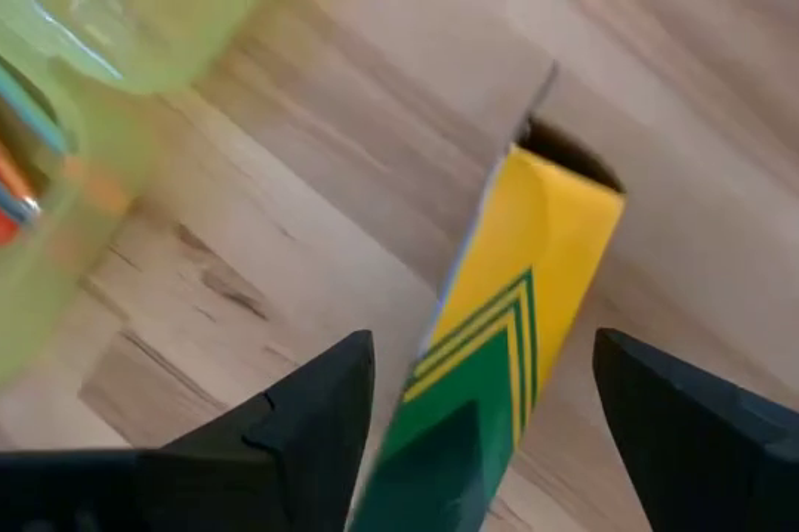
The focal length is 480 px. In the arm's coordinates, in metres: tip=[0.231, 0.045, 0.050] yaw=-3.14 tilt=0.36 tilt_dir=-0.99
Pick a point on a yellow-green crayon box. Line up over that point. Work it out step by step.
Yellow-green crayon box: at (533, 281)
Where the gripper would land: (491, 348)
Offset right in the picture ≈ 0.009 m
Offset up in the picture ≈ 0.017 m
Picture right, in the arm's axes = (cos(yaw), sin(yaw)) = (cos(-3.14), sin(-3.14)) = (-1.000, -0.002)
Picture up, in the arm's axes = (-sin(yaw), cos(yaw)) = (0.002, -1.000)
Move = offset right · picture right + offset up · picture up = 0.009 · (-1.000, -0.002) + 0.017 · (0.002, -1.000) = (-0.009, -0.017) m
Goal = tip + move = (0.231, 0.045) + (-0.009, -0.017) = (0.222, 0.028) m
Distance to move = √((-0.009)² + (-0.017)²) = 0.019 m
Lined up before moving (within 0.02 m)? 0.019 < 0.02, so yes
